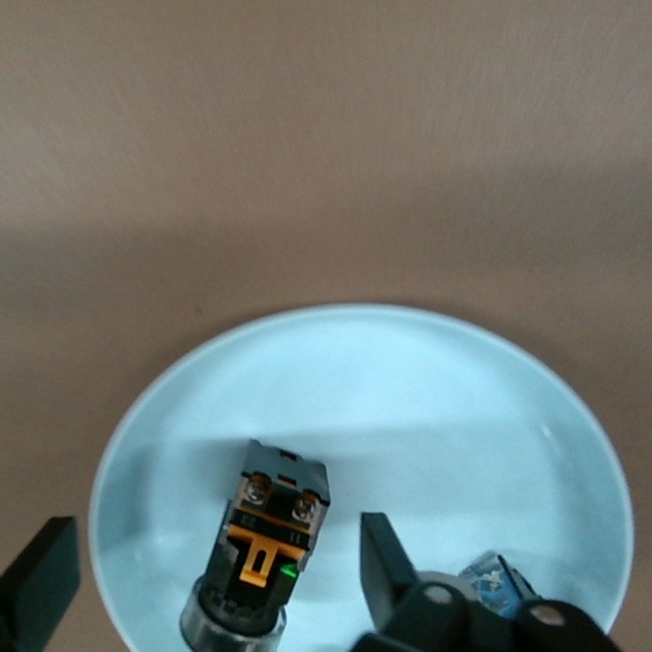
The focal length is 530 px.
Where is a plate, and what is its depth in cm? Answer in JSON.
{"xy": [442, 428], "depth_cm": 18.5}
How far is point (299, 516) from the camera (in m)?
0.162
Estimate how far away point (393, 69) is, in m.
0.155
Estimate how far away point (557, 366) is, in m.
0.176
